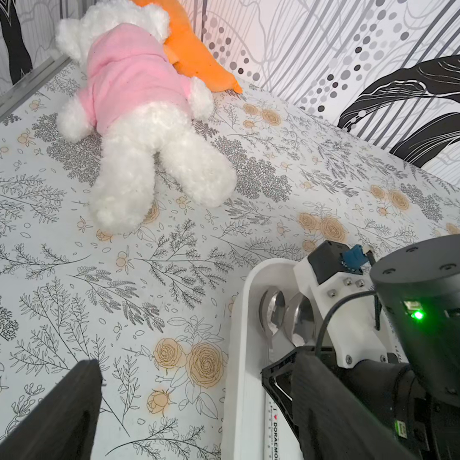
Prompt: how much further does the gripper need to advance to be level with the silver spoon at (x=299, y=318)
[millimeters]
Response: approx. 168 millimeters

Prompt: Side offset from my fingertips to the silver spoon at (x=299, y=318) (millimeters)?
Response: right by 117 millimeters

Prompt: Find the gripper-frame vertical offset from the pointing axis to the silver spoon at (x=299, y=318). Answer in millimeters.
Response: down by 156 millimeters

